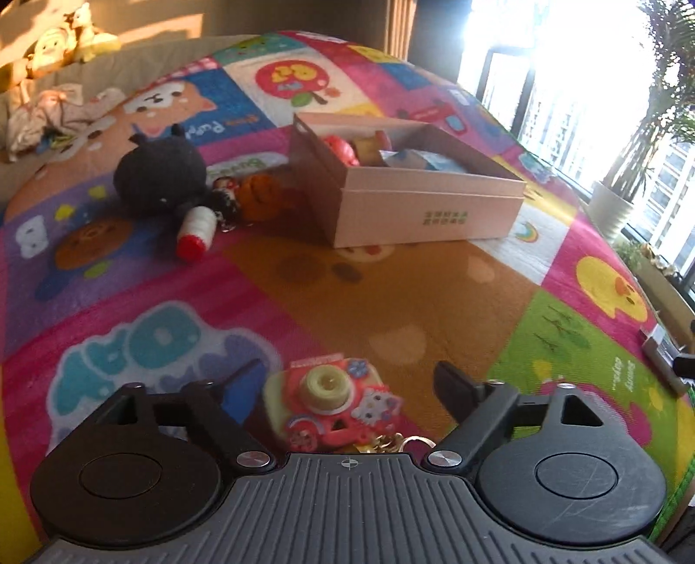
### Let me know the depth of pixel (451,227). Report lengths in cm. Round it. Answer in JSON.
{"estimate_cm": 28}

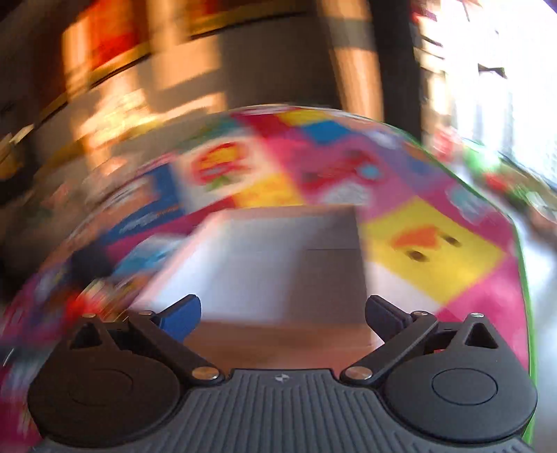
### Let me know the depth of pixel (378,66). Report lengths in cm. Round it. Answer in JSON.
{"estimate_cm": 85}

